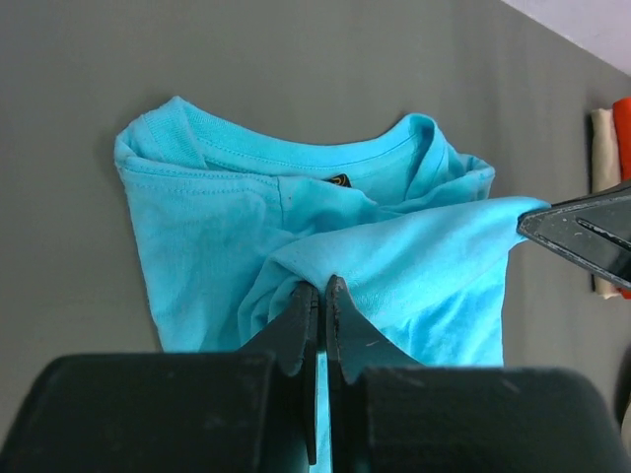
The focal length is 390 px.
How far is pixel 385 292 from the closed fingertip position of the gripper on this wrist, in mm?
40

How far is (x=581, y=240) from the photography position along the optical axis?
0.251m

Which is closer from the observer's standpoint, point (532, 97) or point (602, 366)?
point (532, 97)

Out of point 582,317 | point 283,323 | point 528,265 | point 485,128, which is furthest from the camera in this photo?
point 582,317

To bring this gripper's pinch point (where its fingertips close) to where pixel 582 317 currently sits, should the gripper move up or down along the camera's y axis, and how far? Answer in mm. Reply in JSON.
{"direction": "down", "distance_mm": 80}

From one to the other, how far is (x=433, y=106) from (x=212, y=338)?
0.232 meters

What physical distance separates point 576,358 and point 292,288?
1.483 ft

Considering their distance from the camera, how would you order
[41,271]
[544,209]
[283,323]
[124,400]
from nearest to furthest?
[124,400]
[283,323]
[41,271]
[544,209]

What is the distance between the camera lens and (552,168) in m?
0.421

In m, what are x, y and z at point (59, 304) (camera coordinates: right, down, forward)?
(-0.104, 0.027, 0.151)

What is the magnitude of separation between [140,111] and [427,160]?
187 mm

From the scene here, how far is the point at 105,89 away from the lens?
16.2cm

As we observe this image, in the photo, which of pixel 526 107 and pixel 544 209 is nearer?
pixel 544 209

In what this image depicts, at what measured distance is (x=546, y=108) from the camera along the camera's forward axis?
16.27 inches

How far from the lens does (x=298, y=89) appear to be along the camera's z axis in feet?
0.724

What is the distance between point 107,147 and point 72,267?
0.052 m

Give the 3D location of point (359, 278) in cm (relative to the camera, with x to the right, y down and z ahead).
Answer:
(1.7, 1.8, 17.2)

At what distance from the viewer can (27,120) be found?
14.6cm

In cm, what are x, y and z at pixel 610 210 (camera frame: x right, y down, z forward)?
(18.7, -1.7, 24.5)

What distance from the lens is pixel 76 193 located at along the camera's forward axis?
6.11 inches

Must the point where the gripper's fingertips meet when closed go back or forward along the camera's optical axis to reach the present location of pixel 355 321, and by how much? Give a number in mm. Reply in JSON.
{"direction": "back", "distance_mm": 52}

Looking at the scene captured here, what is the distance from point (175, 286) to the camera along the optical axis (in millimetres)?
174

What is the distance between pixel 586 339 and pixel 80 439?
57.7 cm

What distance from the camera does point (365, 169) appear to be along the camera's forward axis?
0.820 feet

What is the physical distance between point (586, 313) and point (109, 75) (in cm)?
55.0

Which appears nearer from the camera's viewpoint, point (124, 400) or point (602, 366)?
point (124, 400)

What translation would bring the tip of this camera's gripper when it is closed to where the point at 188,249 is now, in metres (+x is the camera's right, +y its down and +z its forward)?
(-0.062, -0.013, 0.028)
